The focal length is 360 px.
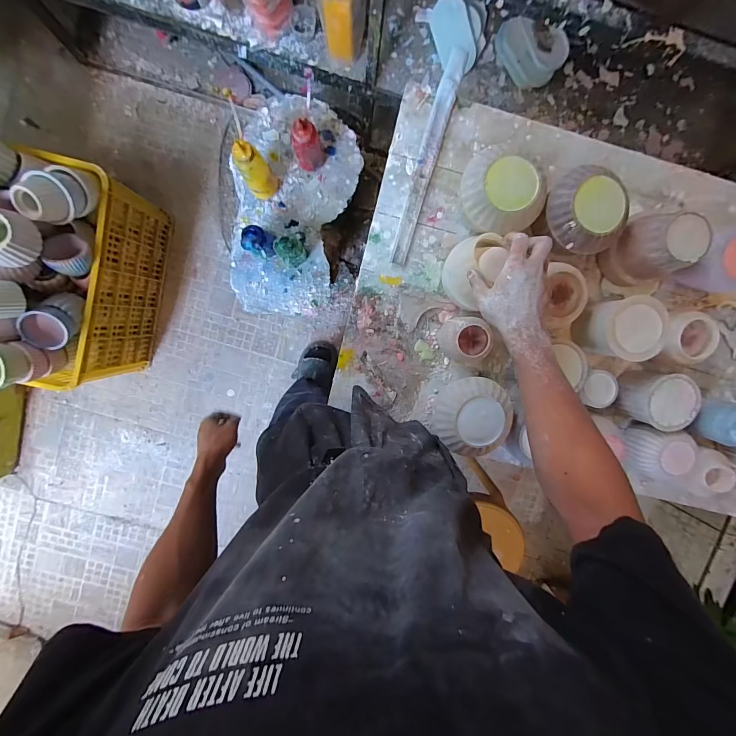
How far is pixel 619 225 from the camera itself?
0.543 m

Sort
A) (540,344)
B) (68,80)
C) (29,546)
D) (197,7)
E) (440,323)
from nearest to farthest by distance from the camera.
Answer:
1. (540,344)
2. (440,323)
3. (197,7)
4. (68,80)
5. (29,546)

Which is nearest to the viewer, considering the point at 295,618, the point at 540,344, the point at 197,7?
the point at 295,618

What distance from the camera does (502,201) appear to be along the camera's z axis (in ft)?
1.718

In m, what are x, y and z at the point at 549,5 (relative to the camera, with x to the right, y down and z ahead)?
(0.336, -0.674, 0.674)

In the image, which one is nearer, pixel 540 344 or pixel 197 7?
pixel 540 344

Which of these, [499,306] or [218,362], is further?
[218,362]

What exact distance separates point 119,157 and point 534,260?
1485 mm

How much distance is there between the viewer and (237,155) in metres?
0.769

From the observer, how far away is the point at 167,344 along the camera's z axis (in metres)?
1.353

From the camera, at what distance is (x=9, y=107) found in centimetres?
125.0

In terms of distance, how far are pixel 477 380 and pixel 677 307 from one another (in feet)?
1.404

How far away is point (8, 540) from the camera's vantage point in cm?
139.6

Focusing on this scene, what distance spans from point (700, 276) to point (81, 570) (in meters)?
2.101

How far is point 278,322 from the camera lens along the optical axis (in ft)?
4.450

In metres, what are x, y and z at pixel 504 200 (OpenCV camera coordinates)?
(0.197, -0.241, 0.524)

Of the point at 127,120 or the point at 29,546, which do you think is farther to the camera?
the point at 29,546

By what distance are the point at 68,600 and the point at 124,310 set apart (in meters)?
1.231

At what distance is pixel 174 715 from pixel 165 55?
170.3 centimetres

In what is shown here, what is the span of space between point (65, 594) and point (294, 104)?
1954 mm

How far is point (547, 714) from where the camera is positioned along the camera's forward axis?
0.184 meters

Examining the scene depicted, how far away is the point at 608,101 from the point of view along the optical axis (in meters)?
0.998

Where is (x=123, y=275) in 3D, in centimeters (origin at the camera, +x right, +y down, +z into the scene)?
(-73.6, -27.8, 109.1)
